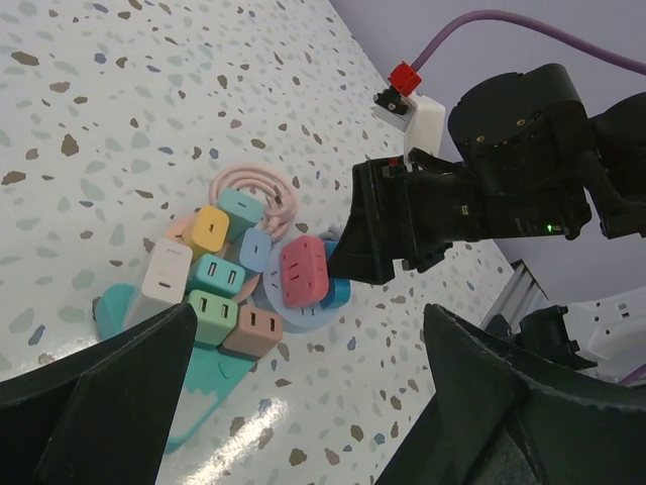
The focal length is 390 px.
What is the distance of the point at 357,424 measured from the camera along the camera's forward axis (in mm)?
425

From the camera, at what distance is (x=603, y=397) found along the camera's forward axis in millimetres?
62

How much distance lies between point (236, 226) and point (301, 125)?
275 millimetres

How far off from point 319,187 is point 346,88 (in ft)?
0.849

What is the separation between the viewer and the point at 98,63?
0.428 m

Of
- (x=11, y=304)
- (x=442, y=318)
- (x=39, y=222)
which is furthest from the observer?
(x=39, y=222)

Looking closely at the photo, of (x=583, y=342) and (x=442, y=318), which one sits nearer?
(x=442, y=318)

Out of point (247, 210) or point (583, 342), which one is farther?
point (583, 342)

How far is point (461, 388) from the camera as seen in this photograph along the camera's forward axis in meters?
0.106

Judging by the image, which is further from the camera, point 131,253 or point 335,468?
point 335,468

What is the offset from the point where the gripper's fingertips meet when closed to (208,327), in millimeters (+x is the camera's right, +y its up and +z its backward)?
(-85, -39, -153)

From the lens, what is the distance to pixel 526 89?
21.9cm

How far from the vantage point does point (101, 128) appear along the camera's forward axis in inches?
15.64

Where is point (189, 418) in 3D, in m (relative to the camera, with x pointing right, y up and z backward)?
(-0.104, -0.128, -0.289)

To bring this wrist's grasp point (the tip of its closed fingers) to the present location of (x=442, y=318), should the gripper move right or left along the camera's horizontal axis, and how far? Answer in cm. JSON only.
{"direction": "right", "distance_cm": 4.4}

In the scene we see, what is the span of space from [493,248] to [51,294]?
2.352 feet

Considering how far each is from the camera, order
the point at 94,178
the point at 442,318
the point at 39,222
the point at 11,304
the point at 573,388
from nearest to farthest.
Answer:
1. the point at 573,388
2. the point at 442,318
3. the point at 11,304
4. the point at 39,222
5. the point at 94,178

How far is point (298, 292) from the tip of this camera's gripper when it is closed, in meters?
0.228

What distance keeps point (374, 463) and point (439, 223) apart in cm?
27.4

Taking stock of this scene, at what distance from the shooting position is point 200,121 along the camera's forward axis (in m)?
0.476

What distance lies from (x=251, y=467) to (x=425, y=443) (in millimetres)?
222

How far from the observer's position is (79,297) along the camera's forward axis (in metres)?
0.322

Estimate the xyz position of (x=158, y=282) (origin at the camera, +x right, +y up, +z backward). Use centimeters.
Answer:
(-12.1, -2.6, -27.7)

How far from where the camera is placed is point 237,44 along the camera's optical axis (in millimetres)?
580

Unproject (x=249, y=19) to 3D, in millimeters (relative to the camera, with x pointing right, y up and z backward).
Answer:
(-128, 362, -625)

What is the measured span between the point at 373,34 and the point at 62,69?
0.615m

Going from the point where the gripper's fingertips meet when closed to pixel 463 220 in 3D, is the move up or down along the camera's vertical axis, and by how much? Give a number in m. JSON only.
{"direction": "up", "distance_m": 0.043}
